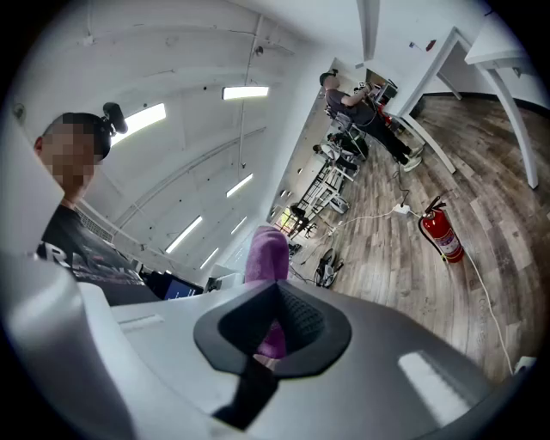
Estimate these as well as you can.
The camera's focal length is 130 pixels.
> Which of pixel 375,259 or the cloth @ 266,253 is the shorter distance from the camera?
The cloth @ 266,253, I think.
